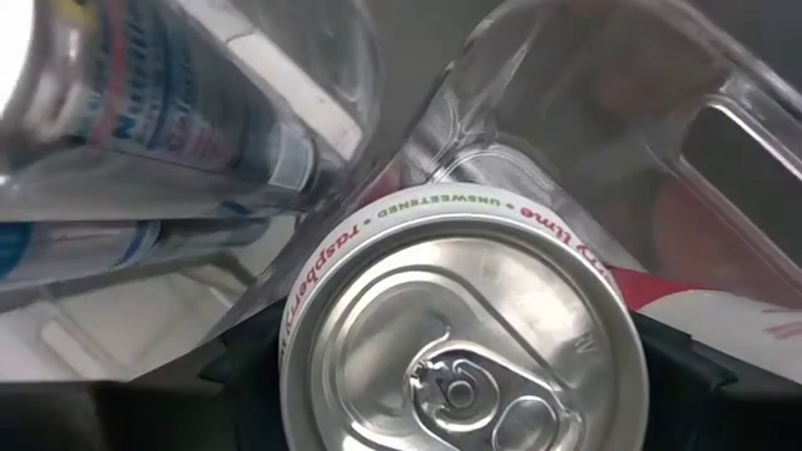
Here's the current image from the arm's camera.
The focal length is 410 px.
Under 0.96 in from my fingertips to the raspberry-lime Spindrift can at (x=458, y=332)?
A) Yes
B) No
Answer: B)
